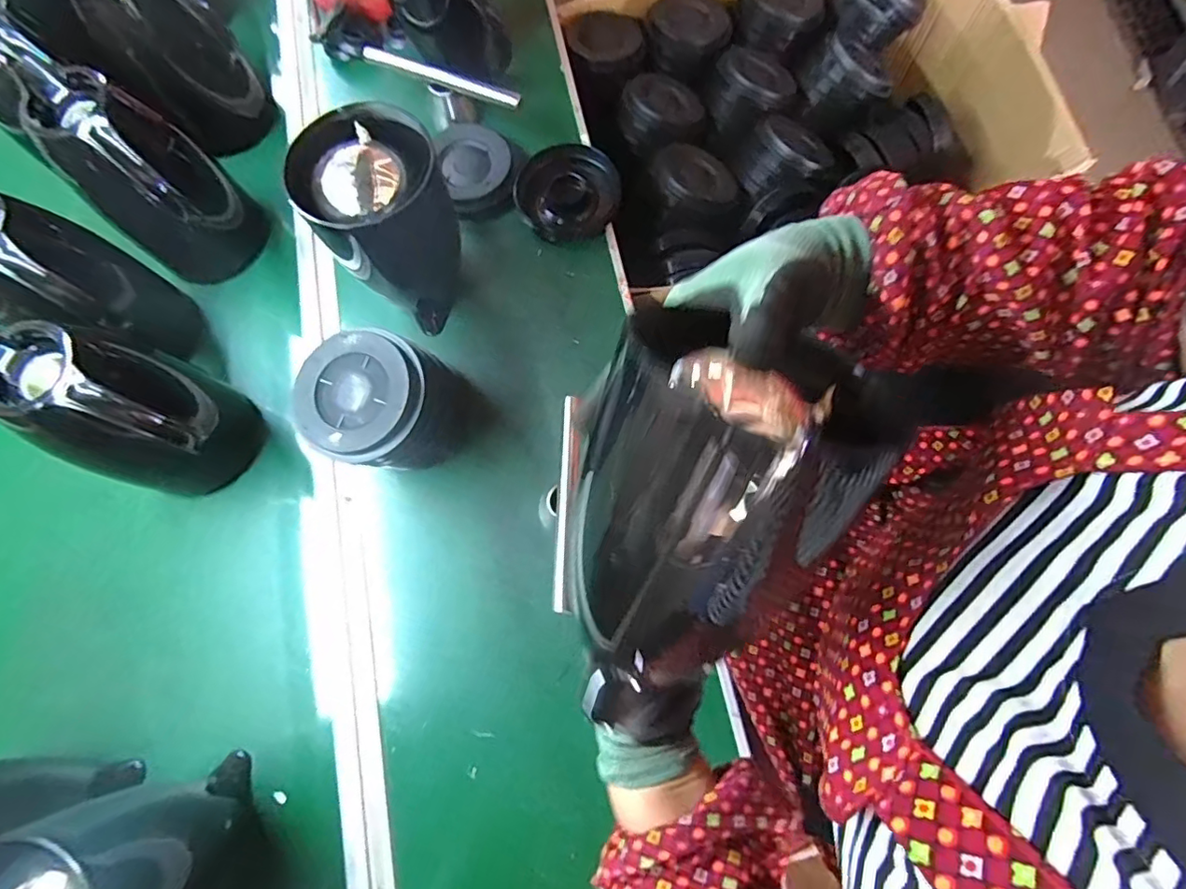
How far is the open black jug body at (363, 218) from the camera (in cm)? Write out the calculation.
Edge pixels: (303, 129), (453, 308)
True span ≈ 23.2 cm
Apparent span = √((453 − 303)² + (308 − 129)²) = 234 px
Focal length ≈ 560 px
Depth = focal length × true span ÷ apparent span = 560 × 23.2 ÷ 234 = 55.5 cm
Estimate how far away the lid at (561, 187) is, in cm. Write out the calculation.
Edge pixels: (513, 195), (622, 195)
True span ≈ 12.7 cm
Apparent span = 622 − 513 = 109 px
Depth = focal length × true span ÷ apparent span = 560 × 12.7 ÷ 109 = 65.2 cm
